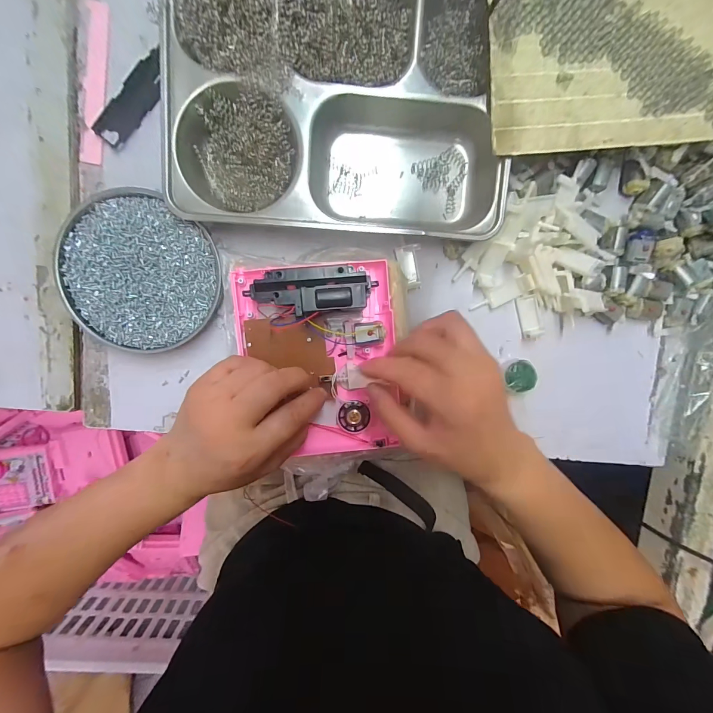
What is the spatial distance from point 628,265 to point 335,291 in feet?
0.916

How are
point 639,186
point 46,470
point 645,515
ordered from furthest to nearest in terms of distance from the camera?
point 46,470
point 645,515
point 639,186

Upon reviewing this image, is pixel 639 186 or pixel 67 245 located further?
pixel 639 186

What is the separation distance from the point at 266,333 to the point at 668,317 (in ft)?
1.281

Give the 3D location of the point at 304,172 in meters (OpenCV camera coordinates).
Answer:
(-0.044, -0.153, 0.289)

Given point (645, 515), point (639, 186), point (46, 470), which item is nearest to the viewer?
point (639, 186)

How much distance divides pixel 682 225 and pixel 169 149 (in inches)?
18.22

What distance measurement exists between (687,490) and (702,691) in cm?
19.5

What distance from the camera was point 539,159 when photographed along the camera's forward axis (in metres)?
0.320

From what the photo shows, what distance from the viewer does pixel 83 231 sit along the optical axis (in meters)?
0.285

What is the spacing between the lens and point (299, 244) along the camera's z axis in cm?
31.8

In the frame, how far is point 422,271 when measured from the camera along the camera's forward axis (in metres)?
0.333

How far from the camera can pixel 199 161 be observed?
11.54 inches

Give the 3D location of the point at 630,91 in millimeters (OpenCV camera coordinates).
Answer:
(221, -212, 287)

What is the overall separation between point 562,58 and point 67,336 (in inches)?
18.91

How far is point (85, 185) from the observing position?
0.990ft

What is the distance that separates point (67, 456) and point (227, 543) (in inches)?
21.18

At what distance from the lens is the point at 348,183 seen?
1.038 feet

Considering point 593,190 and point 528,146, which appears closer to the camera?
point 528,146

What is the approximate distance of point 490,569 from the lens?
54.3 cm

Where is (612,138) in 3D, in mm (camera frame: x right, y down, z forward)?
(208, -177, 289)

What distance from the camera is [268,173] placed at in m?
0.291

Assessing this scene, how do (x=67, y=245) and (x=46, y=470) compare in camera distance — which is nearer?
(x=67, y=245)
